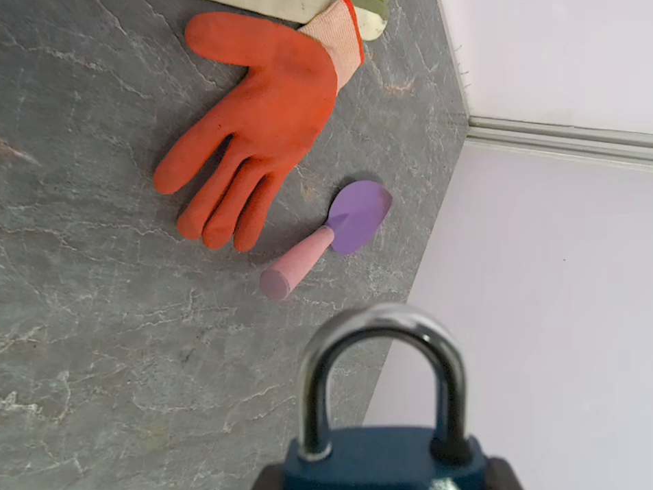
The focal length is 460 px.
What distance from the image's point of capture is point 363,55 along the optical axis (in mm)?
408

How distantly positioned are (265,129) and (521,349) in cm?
47.4

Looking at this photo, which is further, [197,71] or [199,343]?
[199,343]

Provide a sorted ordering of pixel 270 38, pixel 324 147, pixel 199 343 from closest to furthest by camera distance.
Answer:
pixel 270 38, pixel 199 343, pixel 324 147

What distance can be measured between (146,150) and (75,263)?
0.071 metres

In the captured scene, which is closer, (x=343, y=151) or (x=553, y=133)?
(x=343, y=151)

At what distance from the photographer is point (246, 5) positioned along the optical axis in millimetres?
313

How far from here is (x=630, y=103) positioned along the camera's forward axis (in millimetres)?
604

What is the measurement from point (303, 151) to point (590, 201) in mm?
498

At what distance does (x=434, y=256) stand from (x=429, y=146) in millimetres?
173

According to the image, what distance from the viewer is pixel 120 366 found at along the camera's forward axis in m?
0.304

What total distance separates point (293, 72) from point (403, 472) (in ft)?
0.999

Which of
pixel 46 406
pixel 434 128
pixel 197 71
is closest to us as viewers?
pixel 46 406

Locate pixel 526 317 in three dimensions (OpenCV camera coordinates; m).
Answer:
(0.285, 0.095, 0.627)

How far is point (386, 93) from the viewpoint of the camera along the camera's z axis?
0.499m

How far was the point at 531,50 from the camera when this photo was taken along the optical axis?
0.604 metres

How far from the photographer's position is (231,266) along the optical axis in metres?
0.363

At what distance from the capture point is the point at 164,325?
0.324 meters

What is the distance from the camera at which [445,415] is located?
82 mm

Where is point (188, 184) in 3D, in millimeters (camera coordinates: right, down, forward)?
(-88, -38, 313)

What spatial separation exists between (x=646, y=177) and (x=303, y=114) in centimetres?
55.9

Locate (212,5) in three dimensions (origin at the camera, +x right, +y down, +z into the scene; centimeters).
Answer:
(-7.1, -14.3, 29.9)

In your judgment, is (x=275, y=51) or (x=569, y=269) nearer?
(x=275, y=51)
